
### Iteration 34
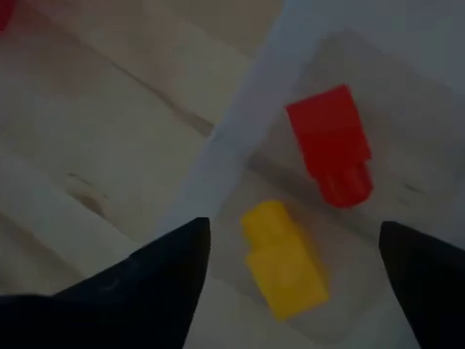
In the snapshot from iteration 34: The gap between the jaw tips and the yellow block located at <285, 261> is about 2 in.
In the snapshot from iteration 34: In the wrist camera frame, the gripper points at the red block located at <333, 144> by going up.

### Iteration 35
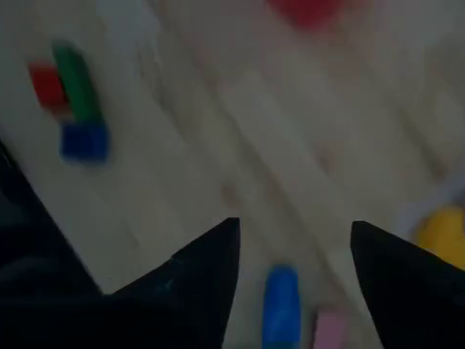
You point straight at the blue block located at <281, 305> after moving 0 in left and 6 in down.

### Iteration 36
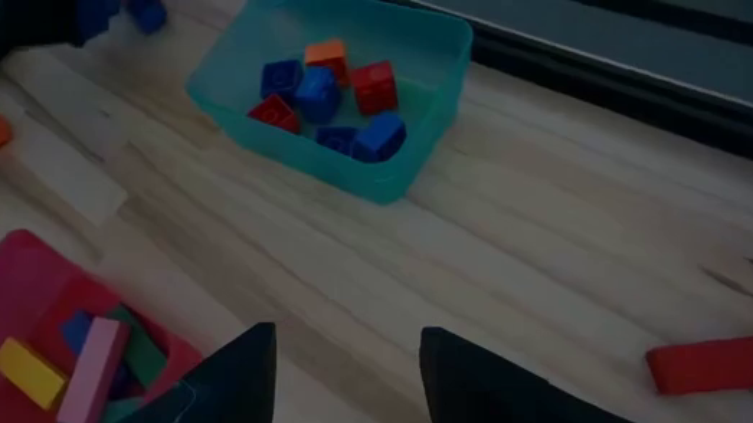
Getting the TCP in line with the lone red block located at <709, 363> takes 8 in right and 3 in down.
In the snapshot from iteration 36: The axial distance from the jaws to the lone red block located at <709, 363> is 5 in.
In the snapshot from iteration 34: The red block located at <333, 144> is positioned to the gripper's right.
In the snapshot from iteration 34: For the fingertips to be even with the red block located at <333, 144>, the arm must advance 2 in.
